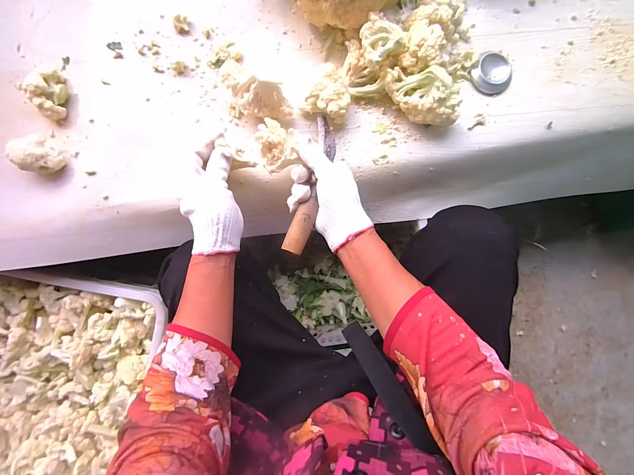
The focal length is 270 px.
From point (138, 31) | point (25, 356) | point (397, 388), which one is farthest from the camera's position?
point (25, 356)

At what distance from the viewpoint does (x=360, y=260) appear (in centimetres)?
31.8

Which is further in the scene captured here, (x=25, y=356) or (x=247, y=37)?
(x=25, y=356)

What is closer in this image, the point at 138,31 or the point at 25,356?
the point at 138,31

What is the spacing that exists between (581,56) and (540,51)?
0.200 ft

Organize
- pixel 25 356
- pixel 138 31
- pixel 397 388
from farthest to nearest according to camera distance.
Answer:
pixel 25 356 → pixel 138 31 → pixel 397 388

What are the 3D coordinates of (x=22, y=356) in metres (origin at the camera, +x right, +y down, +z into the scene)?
(-0.523, 0.211, 0.484)

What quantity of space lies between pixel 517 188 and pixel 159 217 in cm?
60.1

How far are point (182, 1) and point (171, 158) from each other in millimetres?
227

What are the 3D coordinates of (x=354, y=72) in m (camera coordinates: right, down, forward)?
(0.053, -0.236, 0.391)

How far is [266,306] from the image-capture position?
40.4cm

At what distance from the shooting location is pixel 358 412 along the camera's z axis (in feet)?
1.092

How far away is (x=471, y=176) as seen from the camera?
1.500 feet

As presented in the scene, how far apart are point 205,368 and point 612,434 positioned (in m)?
1.208

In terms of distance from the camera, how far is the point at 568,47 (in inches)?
16.33

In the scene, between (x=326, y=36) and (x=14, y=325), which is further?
(x=14, y=325)

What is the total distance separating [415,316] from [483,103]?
13.72 inches

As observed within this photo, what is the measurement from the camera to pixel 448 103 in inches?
14.73

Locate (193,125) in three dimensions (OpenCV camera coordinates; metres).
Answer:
(-0.187, -0.169, 0.411)

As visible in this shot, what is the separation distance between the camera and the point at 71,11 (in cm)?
40.2

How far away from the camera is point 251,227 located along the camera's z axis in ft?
1.494

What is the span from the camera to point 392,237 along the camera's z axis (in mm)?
694

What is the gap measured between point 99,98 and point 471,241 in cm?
55.9
